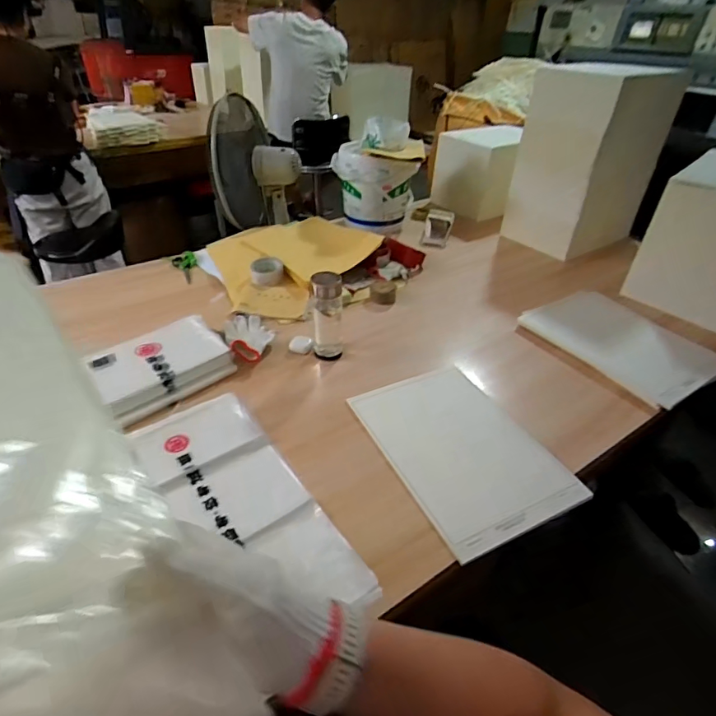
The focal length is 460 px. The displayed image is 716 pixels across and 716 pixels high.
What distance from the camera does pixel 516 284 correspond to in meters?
1.488

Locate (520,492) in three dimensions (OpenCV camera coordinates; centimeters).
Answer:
(28.2, 23.4, 79.5)

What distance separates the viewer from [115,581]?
25.1cm

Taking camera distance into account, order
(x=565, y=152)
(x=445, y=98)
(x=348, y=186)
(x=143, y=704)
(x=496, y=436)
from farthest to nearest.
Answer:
(x=445, y=98), (x=348, y=186), (x=565, y=152), (x=496, y=436), (x=143, y=704)

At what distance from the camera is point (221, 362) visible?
3.061 feet

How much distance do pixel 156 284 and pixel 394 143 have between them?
32.27 inches

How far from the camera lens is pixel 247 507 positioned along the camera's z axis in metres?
0.706

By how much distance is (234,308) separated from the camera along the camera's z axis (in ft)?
3.724

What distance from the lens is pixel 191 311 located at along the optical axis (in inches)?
47.05

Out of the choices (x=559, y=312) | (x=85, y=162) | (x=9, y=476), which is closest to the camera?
(x=9, y=476)

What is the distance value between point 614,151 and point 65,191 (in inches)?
82.77

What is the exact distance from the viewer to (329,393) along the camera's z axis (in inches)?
38.88

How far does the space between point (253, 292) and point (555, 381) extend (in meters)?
0.756

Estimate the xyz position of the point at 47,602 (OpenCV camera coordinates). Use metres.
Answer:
(-0.153, 0.120, 0.225)

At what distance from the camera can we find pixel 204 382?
0.915 meters

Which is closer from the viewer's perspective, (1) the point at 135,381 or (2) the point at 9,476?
(2) the point at 9,476

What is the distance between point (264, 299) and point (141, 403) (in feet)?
1.392

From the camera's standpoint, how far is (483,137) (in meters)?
1.471

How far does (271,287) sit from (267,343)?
27.3cm

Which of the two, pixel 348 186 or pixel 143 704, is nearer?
pixel 143 704

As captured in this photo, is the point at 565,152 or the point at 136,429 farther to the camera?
the point at 565,152

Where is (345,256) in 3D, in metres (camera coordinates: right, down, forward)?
(-0.035, -0.283, 1.274)

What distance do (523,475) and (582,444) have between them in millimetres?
287
